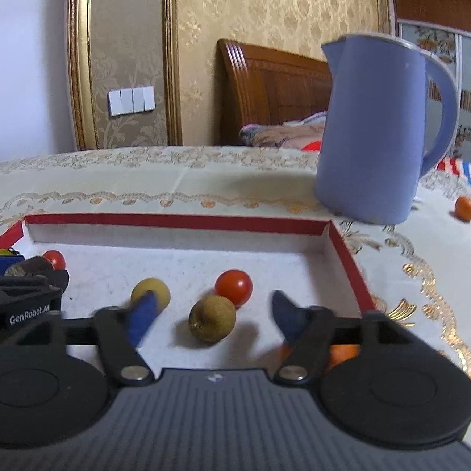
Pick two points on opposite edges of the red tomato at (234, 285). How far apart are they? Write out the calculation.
Physical size ~ 2.6 cm
Edges: (220, 275), (250, 297)
Apparent size = sqrt((250 - 220)**2 + (297 - 275)**2) = 37 px
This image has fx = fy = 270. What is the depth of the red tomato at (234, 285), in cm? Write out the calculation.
Distance = focal length * physical size / apparent size = 270 * 2.6 / 37 = 19.0 cm
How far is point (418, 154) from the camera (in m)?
0.26
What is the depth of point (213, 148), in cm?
55.2
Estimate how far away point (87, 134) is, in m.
0.80
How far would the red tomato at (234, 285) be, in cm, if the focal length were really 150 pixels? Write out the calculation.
Distance = focal length * physical size / apparent size = 150 * 2.6 / 37 = 10.5 cm
